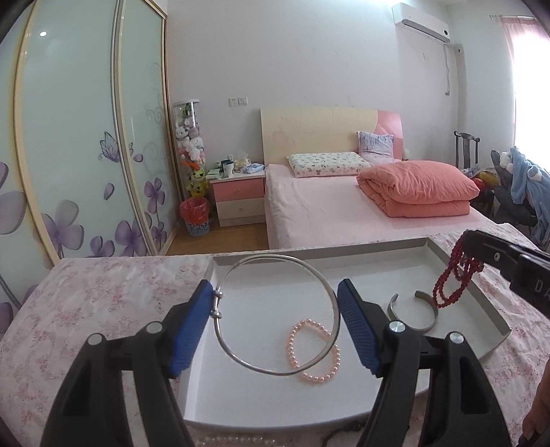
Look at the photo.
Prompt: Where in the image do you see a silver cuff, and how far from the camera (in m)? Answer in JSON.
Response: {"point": [427, 319], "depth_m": 0.2}

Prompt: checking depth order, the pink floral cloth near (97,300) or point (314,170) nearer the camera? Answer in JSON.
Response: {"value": "pink floral cloth near (97,300)"}

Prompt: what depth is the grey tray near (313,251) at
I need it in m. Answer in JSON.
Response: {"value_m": 0.3}

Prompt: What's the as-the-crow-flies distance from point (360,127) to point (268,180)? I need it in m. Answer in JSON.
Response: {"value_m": 1.1}

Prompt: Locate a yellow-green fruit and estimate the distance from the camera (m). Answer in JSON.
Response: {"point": null, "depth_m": null}

